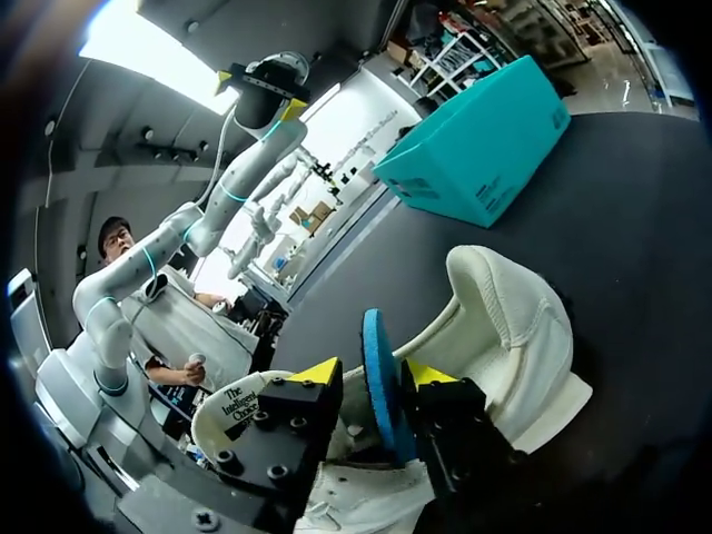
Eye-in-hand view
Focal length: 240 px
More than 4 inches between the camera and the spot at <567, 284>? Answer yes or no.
Yes.
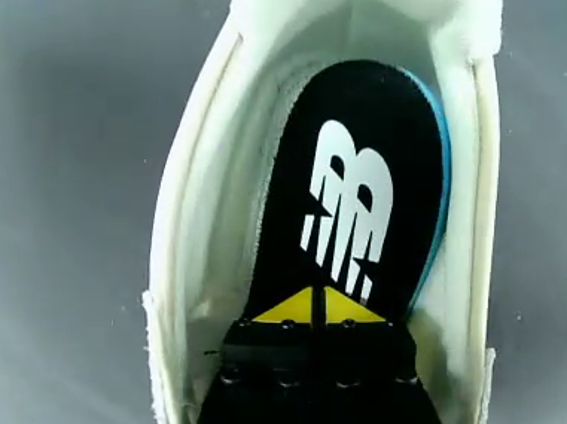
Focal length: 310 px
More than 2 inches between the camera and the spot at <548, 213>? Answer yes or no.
Yes.
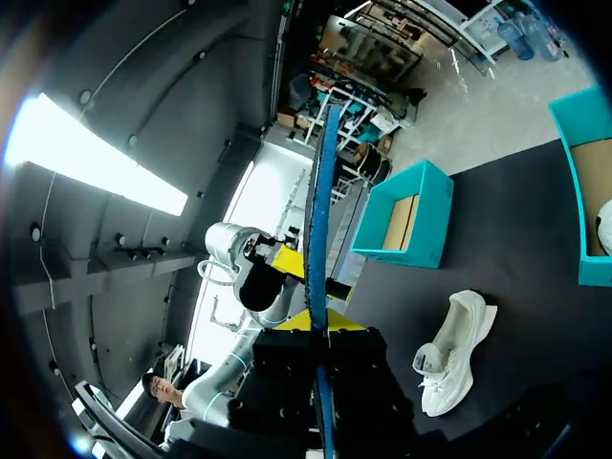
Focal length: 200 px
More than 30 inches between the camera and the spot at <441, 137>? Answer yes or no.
Yes.
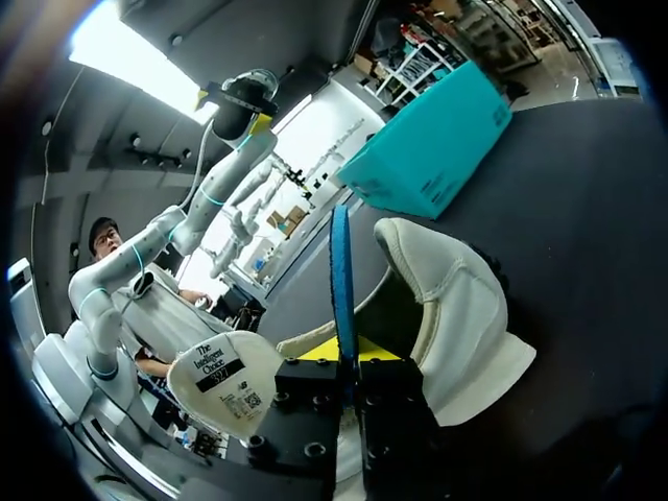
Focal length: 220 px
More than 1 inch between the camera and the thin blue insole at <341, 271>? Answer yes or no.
Yes.
